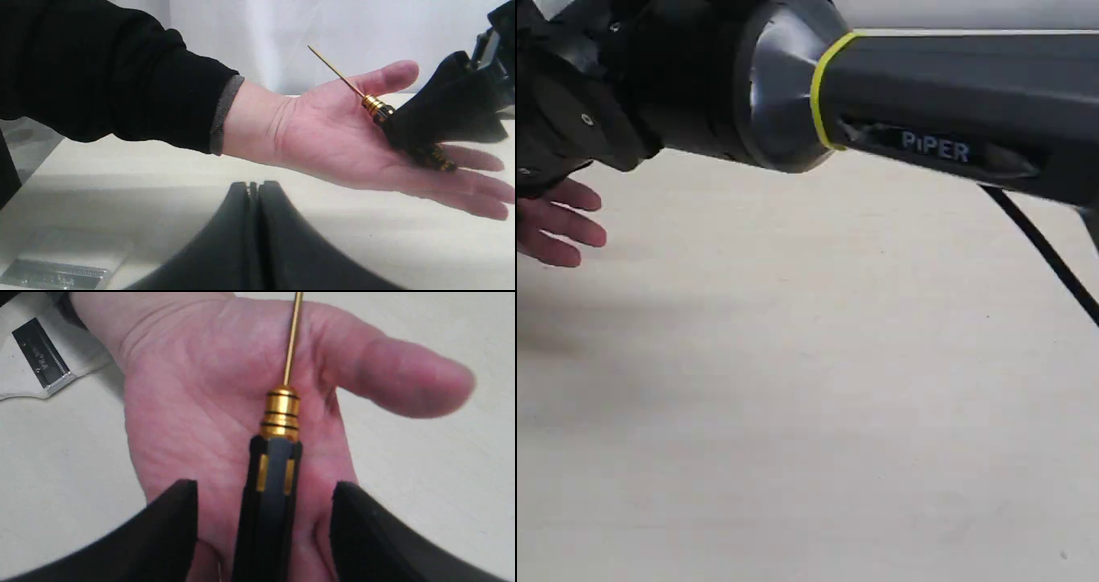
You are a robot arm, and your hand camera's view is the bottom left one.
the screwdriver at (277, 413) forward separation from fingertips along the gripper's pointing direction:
8 millimetres
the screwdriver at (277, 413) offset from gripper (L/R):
4 millimetres to the right
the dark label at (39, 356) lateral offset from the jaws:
216 millimetres to the left
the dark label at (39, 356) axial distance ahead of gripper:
248 millimetres
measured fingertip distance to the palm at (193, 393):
48 millimetres
